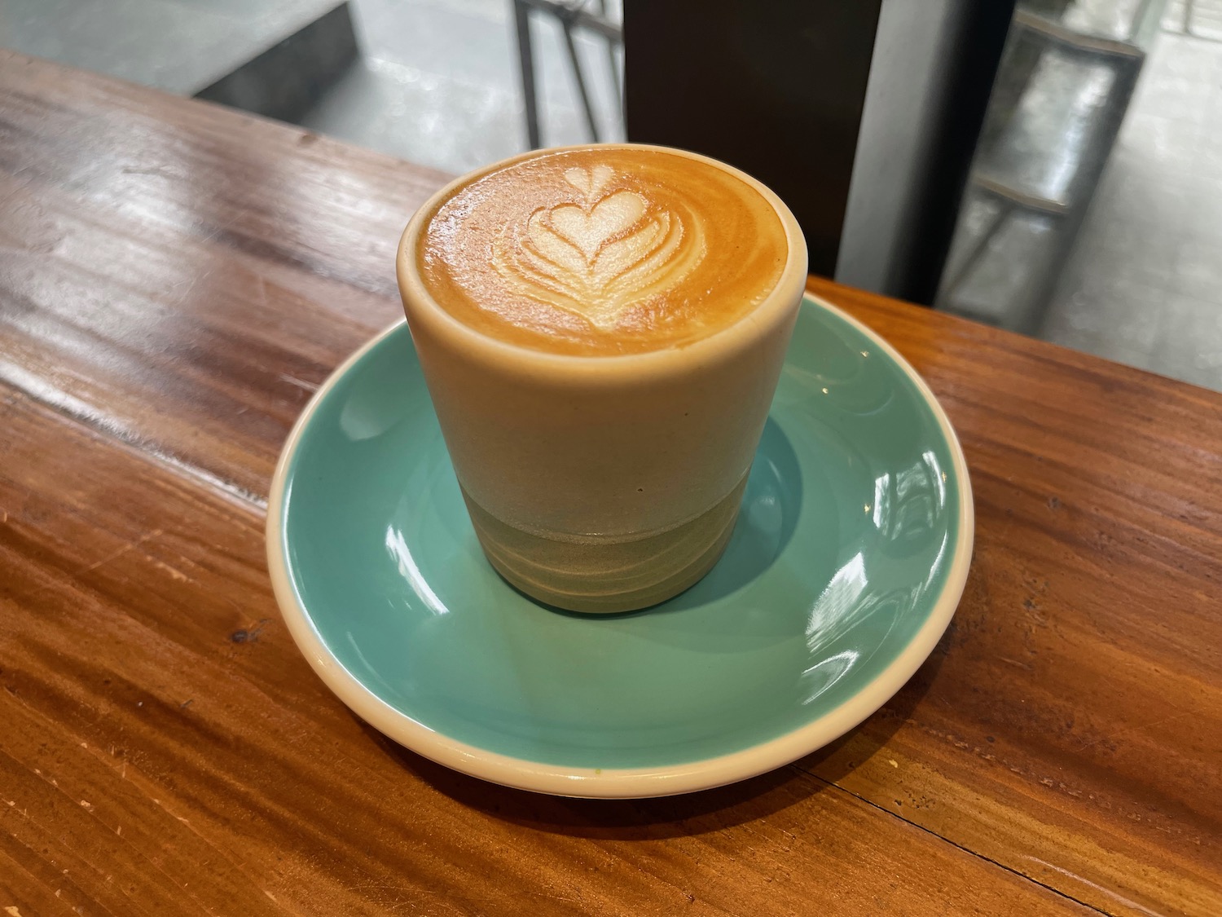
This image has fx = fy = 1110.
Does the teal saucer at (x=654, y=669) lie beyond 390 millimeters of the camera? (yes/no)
No
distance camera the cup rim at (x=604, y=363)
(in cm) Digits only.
18.7
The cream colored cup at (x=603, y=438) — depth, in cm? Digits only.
19.6
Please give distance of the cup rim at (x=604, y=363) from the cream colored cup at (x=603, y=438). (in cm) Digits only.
1.5
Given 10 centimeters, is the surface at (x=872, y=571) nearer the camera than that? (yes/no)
No
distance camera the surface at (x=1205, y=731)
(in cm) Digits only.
22.3
